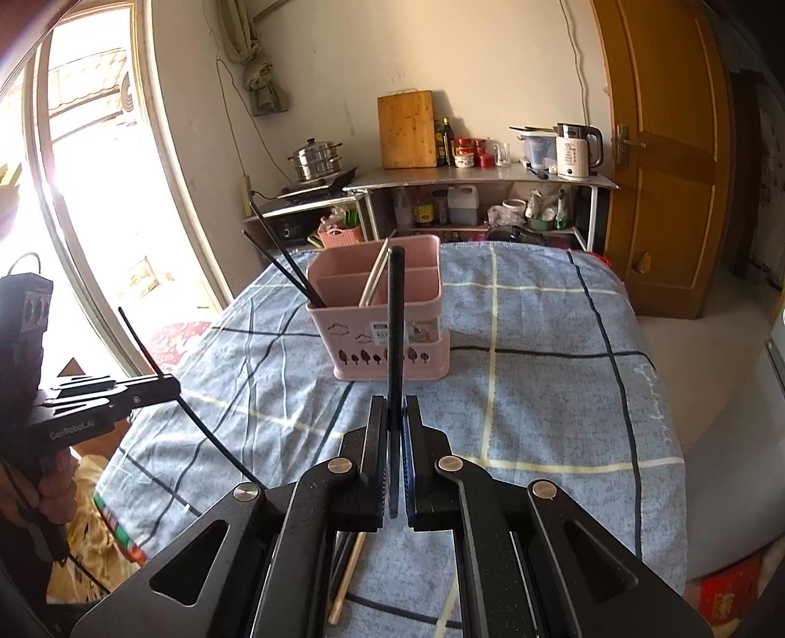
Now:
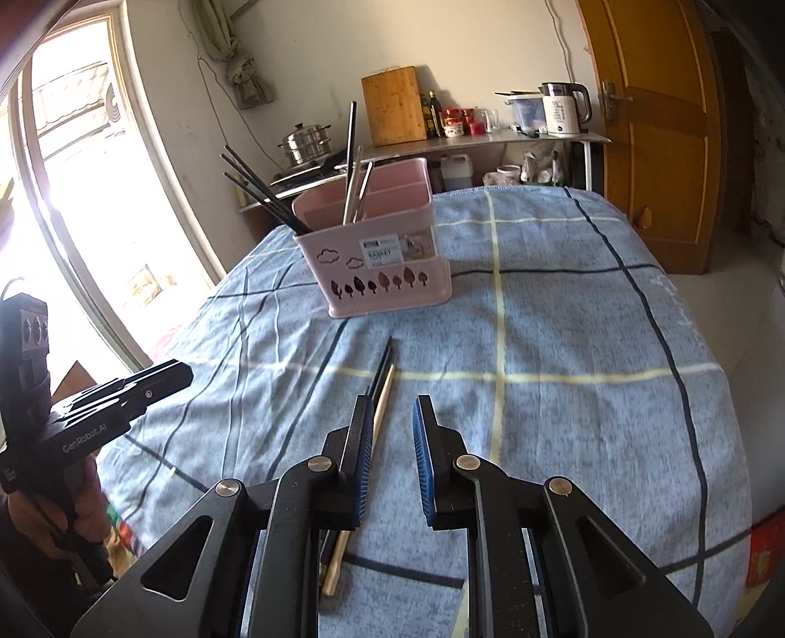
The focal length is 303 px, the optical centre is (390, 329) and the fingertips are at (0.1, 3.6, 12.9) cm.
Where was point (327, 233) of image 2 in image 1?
[340, 311]
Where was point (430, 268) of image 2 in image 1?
[432, 350]
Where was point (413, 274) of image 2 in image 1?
[416, 353]
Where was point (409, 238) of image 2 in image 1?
[417, 325]
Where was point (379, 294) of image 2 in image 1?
[382, 365]
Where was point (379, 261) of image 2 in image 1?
[385, 340]
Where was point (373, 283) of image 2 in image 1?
[378, 357]
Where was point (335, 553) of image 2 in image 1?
[340, 590]
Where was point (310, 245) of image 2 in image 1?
[322, 318]
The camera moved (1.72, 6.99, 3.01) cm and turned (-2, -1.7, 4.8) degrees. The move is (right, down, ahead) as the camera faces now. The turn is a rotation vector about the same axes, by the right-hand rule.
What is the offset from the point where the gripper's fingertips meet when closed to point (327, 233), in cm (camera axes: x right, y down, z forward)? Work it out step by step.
Match in image 1: (340, 311)
Lens distortion: too large to triangulate
Depth by eye ≈ 28.5 cm
Right of the camera ≈ -6.2 cm
Down from the camera ≈ -9.5 cm
From the fingertips = (right, down, depth) - fingertips = (-6.2, -9.5, 28.5) - (0.1, 3.6, 12.9) = (-6.3, -13.1, 15.6) cm
If I closed now, would that point be between the fingertips? no
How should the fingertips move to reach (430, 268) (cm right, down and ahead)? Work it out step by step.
Match in image 1: (432, 350)
Lens distortion: small
With the camera's turn undone = (432, 350) rotated by (2, 1.7, -4.8) degrees = (442, 336)
Parallax in y = 336 - 268 = 68 px
Pixels from centre = 336 - 329 = 7 px
Depth = (focal length · move down - pixels from centre · move ahead) / parallax = (303 · 6.99 - 7 · 3.01) / 68 = (2117.97 - 21.07) / 68 = 2096.9 / 68 = 30.8 cm
Right of the camera = (x - centre x) · depth / focal length = (430 - 390) · 30.8 / 303 = 4.1 cm
Down from the camera = (y - centre y) · depth / focal length = (268 - 329) · 30.8 / 303 = -6.2 cm
From the fingertips = (right, down, depth) - fingertips = (4.1, -6.2, 30.8) - (0.1, 3.6, 12.9) = (4.0, -9.8, 17.9) cm
If I closed now, would that point be between the fingertips? no
